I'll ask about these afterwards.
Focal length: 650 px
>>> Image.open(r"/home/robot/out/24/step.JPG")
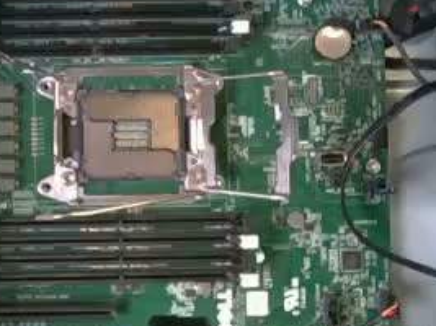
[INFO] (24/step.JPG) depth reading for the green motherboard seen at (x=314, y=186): 37 cm.
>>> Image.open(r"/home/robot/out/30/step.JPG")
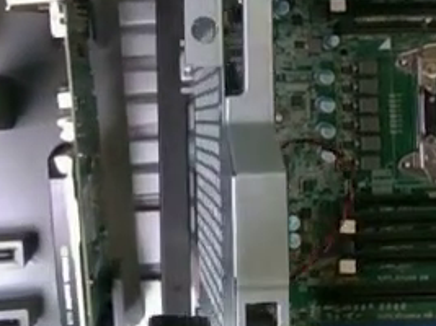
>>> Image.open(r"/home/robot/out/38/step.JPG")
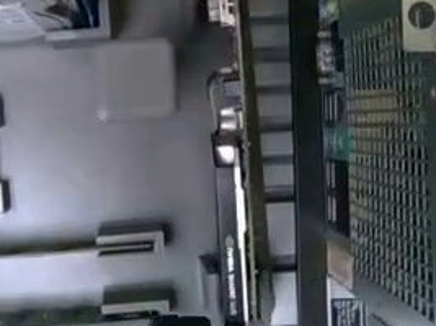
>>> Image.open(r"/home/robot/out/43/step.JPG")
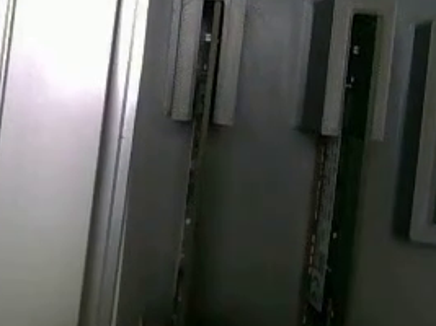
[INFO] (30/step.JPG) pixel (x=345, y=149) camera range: 36 cm.
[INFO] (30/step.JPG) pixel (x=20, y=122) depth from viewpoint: 35 cm.
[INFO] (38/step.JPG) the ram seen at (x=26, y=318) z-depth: 35 cm.
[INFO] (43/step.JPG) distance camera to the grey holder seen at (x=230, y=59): 16 cm.
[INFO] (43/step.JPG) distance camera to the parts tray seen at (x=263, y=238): 18 cm.
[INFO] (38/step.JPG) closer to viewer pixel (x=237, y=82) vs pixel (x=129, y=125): Pixel (x=237, y=82).
